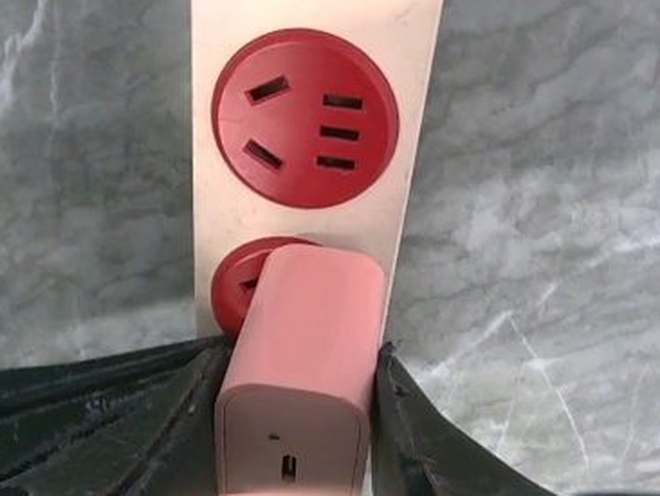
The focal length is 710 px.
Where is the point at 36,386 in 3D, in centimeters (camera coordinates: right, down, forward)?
(-5.8, 2.7, 13.7)

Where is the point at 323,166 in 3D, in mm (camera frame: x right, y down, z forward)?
(-1, -16, 142)

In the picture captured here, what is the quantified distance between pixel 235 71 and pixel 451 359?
0.391ft

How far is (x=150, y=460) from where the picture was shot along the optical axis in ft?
0.292

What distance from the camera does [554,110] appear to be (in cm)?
17.6

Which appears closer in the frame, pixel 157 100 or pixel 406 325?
pixel 157 100

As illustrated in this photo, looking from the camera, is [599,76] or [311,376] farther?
[599,76]

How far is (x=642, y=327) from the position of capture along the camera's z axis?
0.206m

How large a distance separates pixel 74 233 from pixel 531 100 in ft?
0.418

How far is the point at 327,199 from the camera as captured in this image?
0.476 ft

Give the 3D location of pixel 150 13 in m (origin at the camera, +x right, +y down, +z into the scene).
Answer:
(-0.042, -0.055, 0.169)

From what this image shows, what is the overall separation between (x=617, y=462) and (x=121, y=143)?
18.6 cm

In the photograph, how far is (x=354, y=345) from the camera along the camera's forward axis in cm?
13.0

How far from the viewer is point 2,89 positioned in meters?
0.179

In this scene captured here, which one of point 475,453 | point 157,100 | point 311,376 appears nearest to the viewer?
point 475,453

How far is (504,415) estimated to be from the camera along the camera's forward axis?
22.6 cm

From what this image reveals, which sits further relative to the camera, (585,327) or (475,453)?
(585,327)

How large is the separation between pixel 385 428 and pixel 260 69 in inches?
2.69

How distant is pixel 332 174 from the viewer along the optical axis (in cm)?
14.2

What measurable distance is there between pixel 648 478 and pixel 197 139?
19.2 cm

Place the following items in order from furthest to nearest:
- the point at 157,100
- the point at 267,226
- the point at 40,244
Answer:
1. the point at 40,244
2. the point at 157,100
3. the point at 267,226

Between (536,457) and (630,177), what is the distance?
0.101 m

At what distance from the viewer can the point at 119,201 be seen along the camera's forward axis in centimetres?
19.4
